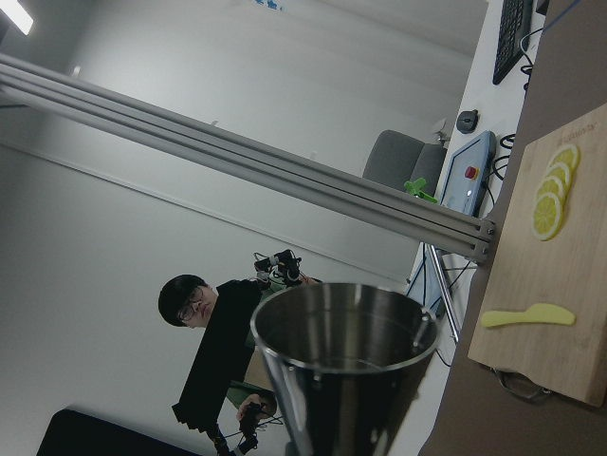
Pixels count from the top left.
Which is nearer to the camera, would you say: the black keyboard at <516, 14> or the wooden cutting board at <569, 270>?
wooden cutting board
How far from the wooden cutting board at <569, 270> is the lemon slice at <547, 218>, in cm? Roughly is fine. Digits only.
8
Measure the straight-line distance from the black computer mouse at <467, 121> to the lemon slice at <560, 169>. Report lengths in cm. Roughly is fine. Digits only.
81
